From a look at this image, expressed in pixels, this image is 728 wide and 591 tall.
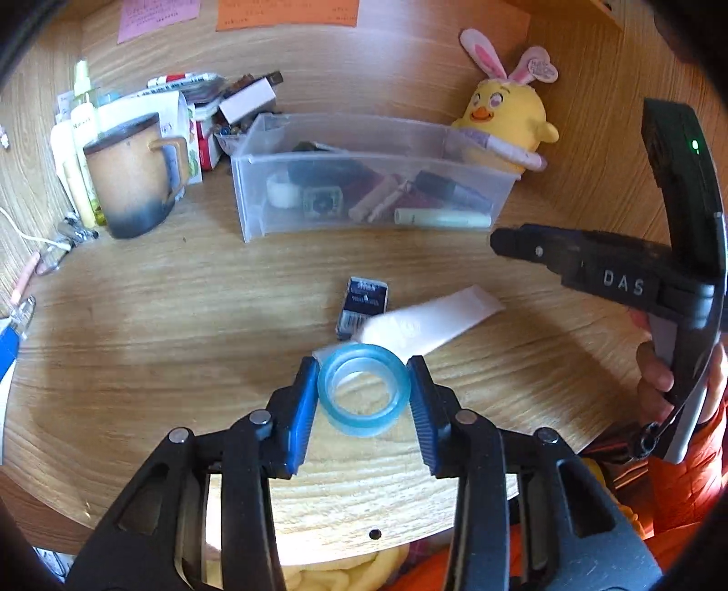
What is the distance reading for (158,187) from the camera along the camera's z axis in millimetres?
206

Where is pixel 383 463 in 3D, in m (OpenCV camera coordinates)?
(0.010, 0.085, 0.121)

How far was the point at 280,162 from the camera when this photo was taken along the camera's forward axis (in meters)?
0.180

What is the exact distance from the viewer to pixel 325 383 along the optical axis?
105mm

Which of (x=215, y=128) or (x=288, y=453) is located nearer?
(x=288, y=453)

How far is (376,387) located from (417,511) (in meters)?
0.074

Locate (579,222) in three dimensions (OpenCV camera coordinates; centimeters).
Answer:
(33.5, -11.2, 32.9)

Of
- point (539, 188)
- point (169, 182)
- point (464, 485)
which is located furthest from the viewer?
point (539, 188)

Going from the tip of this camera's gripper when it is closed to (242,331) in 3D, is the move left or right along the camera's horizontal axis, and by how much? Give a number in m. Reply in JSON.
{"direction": "left", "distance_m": 0.077}

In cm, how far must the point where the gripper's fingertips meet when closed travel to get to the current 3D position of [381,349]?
1.9

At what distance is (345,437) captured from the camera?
0.424 ft

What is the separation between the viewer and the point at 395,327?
162 mm

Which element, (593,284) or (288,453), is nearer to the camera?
(288,453)

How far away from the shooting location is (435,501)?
10.8 centimetres

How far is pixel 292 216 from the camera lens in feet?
0.730

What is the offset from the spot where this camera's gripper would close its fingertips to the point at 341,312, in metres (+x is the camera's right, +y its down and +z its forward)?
(-0.015, -0.023, 0.054)

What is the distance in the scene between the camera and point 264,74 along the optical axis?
30.4 centimetres

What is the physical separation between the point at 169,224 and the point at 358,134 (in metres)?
0.247

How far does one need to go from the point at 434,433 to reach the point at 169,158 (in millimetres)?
344

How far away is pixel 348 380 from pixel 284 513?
0.082 meters

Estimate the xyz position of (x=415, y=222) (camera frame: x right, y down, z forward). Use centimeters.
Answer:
(4.8, -6.7, 25.5)

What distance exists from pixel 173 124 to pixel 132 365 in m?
0.245

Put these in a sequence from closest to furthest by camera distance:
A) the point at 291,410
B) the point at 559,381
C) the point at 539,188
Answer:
the point at 291,410 → the point at 559,381 → the point at 539,188

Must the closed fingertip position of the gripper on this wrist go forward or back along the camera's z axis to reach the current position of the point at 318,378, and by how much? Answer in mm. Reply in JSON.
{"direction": "back", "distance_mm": 25}

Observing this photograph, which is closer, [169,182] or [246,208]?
[246,208]

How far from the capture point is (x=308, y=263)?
0.214 m

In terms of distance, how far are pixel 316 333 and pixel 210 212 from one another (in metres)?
0.190
